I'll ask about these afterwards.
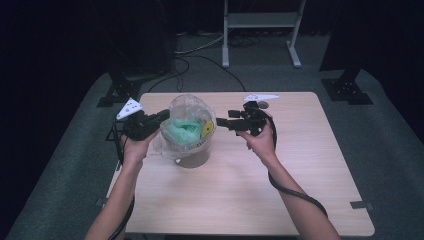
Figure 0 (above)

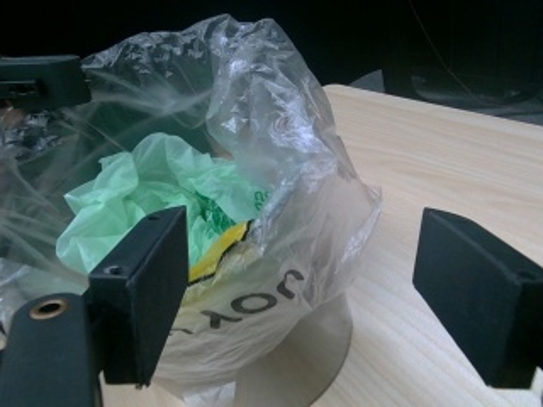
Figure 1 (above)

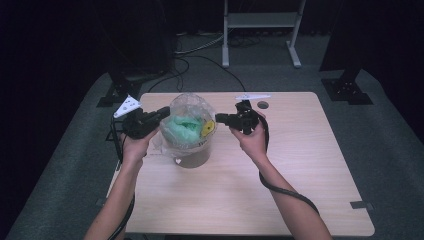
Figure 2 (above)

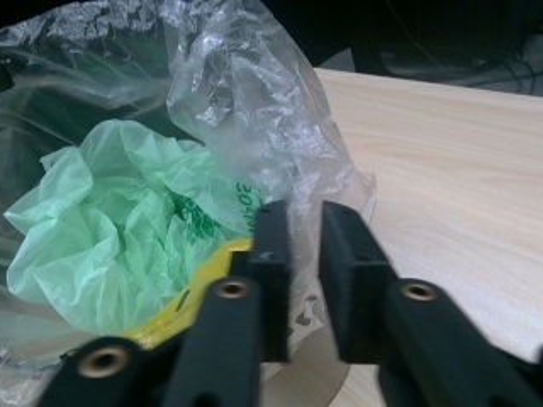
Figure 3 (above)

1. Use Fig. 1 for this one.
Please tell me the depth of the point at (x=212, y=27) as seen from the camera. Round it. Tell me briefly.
Looks like 23cm.
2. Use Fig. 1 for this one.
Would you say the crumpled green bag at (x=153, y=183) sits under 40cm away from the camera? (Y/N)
Y
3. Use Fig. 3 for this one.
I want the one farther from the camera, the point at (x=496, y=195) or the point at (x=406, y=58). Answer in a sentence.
The farther one is the point at (x=406, y=58).
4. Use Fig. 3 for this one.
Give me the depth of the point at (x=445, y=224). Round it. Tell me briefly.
29cm from the camera.
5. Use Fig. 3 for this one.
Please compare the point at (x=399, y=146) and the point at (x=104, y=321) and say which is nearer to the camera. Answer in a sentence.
That would be the point at (x=104, y=321).
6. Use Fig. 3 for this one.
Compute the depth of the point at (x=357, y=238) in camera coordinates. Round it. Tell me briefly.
9cm from the camera.
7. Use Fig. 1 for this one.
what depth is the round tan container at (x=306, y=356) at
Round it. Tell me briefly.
24cm or so.
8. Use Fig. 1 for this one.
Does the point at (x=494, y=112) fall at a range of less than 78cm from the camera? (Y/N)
N
